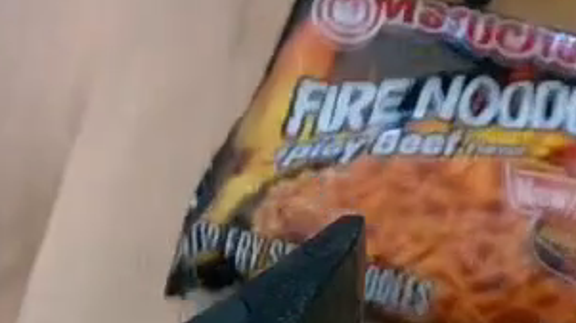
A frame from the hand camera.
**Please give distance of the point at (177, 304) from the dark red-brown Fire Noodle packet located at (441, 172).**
Around 9.1 cm, point to point.

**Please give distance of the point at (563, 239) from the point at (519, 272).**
Around 1.6 cm, point to point.

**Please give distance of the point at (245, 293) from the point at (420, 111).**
Around 11.9 cm, point to point.

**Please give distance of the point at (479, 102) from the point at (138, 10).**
Around 13.7 cm, point to point.

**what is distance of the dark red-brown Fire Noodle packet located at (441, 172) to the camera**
It's about 17.6 cm away.

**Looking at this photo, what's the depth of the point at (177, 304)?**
It's 20.2 cm away.

